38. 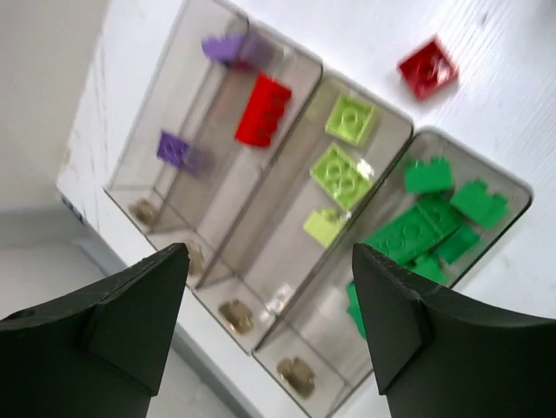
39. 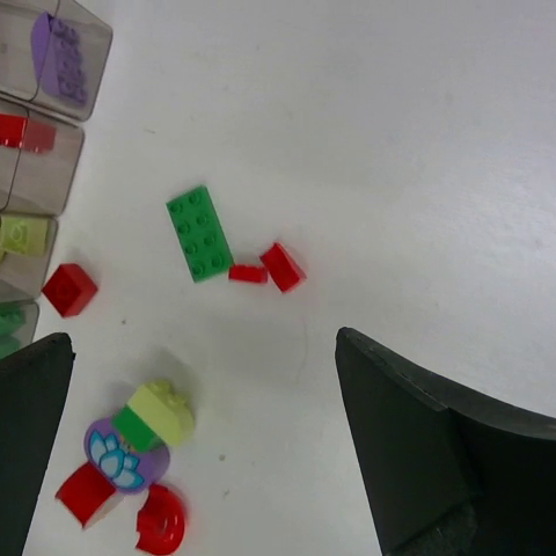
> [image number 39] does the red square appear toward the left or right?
left
